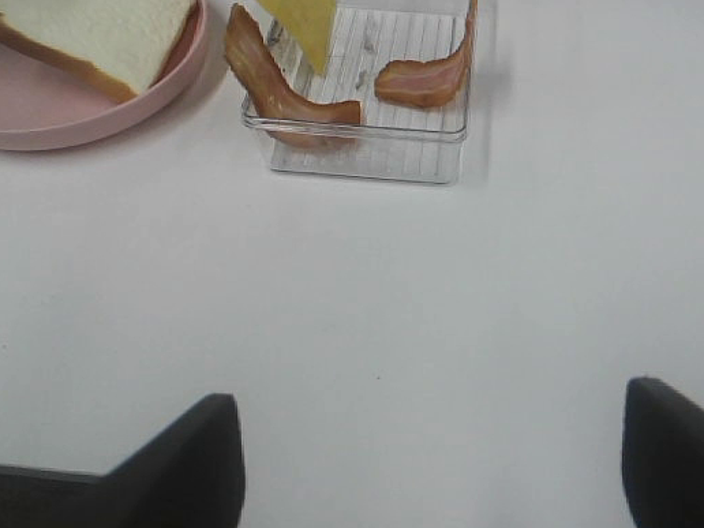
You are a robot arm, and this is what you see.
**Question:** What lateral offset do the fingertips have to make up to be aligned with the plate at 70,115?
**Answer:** About 0.223 meters left.

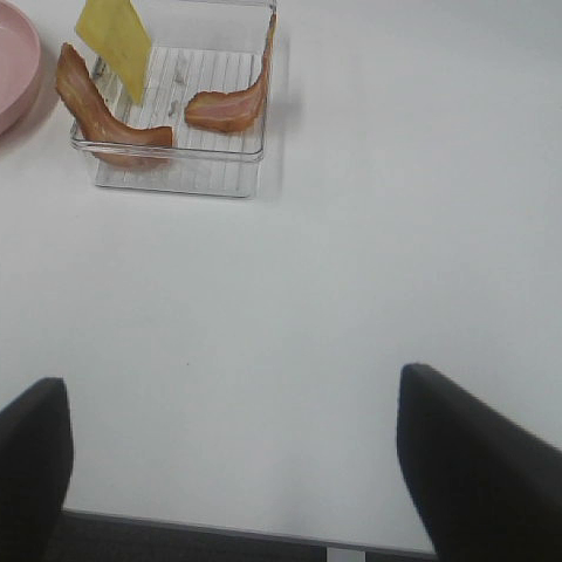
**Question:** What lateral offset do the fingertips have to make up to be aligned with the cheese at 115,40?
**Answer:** About 0.077 meters left.

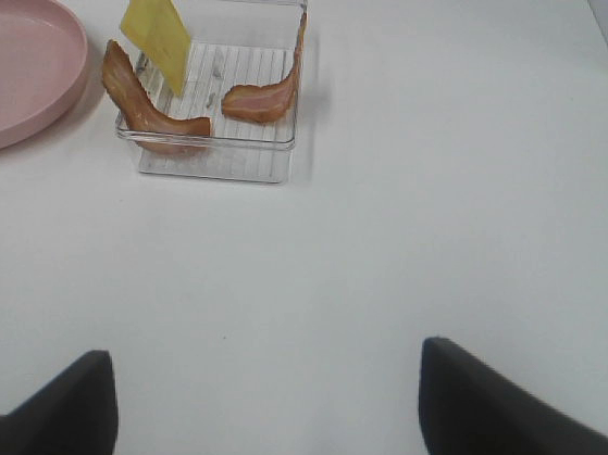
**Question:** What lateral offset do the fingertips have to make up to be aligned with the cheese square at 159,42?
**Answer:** About 0.076 meters left.

